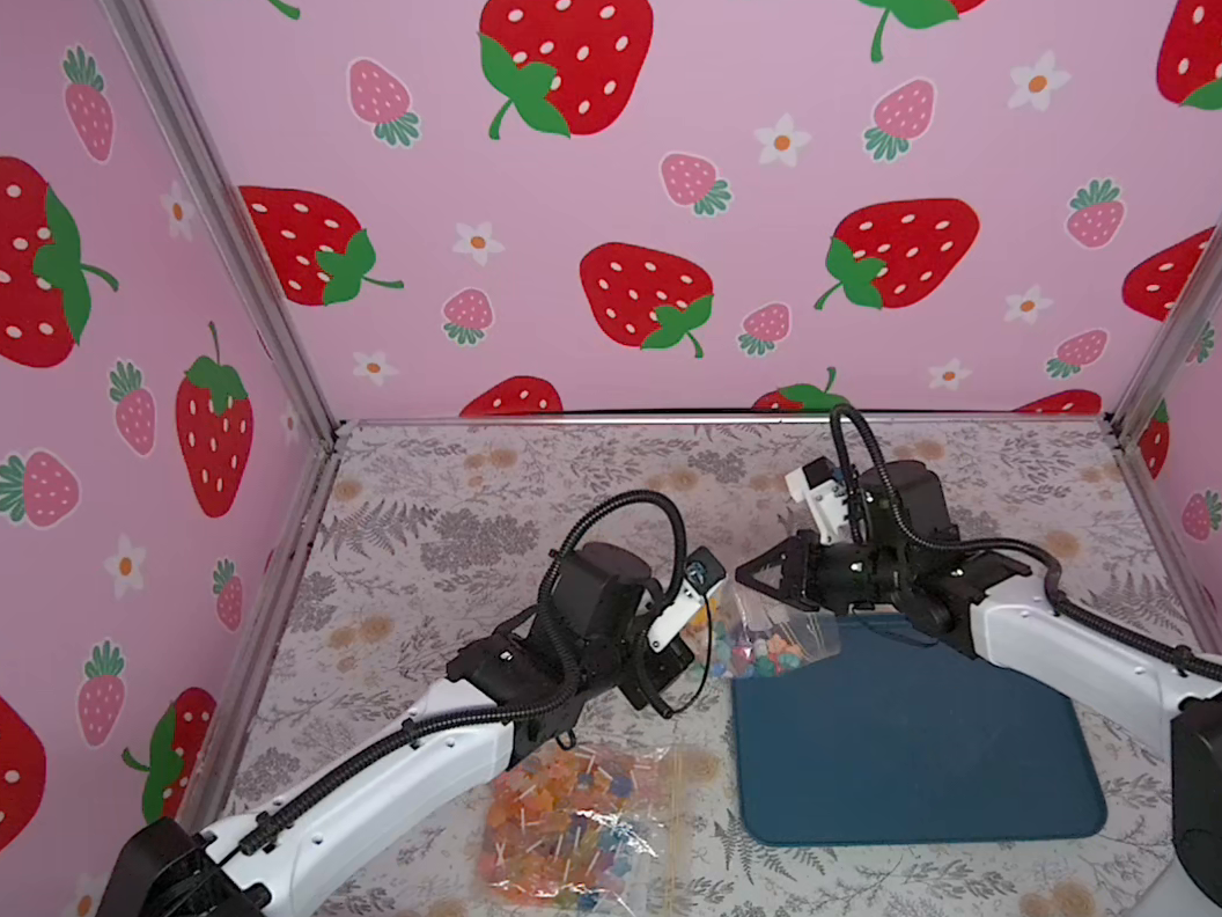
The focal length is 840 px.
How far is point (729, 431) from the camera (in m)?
1.240
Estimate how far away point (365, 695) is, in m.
0.971
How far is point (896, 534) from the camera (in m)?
0.690
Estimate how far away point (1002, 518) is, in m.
1.137
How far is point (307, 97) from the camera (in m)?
0.909
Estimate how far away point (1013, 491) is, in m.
1.169
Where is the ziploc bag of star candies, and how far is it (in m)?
(736, 637), 0.934 m
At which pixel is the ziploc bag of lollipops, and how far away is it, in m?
(575, 826), 0.860 m
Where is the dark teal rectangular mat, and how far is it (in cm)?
(903, 733), 93.7 cm
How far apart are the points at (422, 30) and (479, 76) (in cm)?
6.7
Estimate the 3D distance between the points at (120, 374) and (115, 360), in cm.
1.4
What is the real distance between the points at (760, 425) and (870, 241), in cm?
30.6
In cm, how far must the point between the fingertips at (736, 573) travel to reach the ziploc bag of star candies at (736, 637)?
11.0
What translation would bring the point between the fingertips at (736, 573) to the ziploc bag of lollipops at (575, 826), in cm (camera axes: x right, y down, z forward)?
-16.3, 25.7, 0.5
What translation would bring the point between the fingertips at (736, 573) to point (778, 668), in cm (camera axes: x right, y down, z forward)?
4.7, 10.5, 4.7
